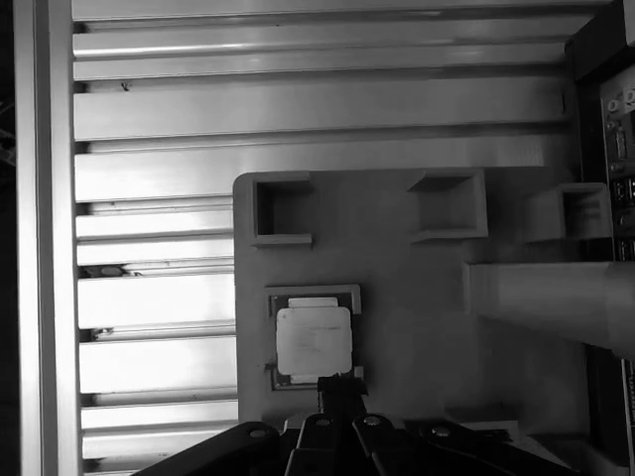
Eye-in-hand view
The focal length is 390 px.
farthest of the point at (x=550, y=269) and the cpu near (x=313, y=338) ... The cpu near (x=313, y=338)
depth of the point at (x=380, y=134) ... 25 cm
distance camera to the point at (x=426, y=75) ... 26 cm
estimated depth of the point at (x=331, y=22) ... 26 cm
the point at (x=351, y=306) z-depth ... 23 cm
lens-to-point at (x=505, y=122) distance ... 26 cm
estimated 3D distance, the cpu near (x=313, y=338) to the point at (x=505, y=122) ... 19 cm
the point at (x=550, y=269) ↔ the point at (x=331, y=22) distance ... 20 cm
